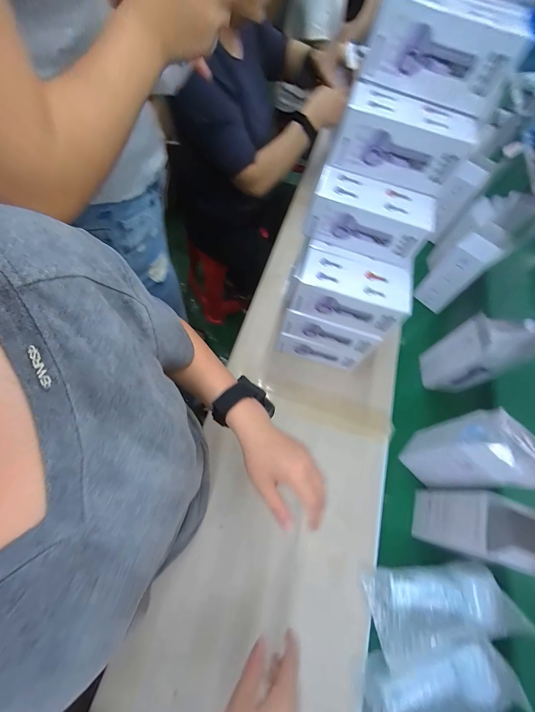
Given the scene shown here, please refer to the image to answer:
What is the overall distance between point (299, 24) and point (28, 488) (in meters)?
1.99

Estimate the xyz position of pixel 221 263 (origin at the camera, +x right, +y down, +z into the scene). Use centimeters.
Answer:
(-21.3, -43.1, 131.5)

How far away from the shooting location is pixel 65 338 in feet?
0.53

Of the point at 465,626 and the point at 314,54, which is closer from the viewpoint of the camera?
the point at 465,626

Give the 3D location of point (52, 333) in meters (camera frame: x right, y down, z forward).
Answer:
(-0.120, -0.012, 0.157)

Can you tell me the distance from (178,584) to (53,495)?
353mm

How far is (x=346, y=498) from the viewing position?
498 mm

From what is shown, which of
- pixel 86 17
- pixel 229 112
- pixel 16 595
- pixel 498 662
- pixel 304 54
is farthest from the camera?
pixel 304 54

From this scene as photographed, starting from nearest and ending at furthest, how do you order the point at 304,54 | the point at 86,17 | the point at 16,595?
the point at 16,595 → the point at 86,17 → the point at 304,54

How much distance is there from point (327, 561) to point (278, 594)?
88 millimetres

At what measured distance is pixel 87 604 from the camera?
16.9 centimetres

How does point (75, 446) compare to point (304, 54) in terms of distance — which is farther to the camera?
point (304, 54)

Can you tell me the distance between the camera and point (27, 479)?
0.15 m

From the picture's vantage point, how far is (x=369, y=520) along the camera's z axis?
18.82 inches

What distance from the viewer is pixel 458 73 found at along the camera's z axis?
0.33 m

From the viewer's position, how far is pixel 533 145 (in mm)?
1098

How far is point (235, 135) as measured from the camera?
73.3 centimetres

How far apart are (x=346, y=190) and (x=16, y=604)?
492mm

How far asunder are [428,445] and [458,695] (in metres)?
0.30

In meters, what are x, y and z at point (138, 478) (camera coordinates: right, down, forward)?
(-0.085, 0.081, 0.188)

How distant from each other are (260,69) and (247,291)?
0.77m

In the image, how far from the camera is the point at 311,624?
0.41 metres

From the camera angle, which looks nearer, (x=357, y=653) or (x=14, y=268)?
(x=14, y=268)
